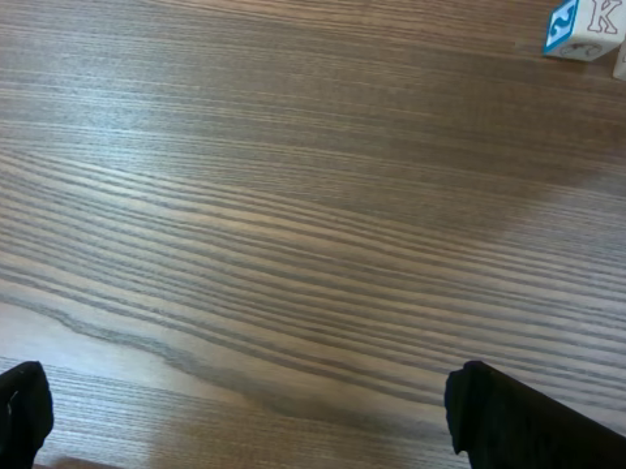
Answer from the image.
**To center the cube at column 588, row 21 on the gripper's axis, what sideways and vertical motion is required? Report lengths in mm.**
199 mm to the right, 77 mm up

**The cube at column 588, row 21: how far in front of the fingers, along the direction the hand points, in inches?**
8.3 in

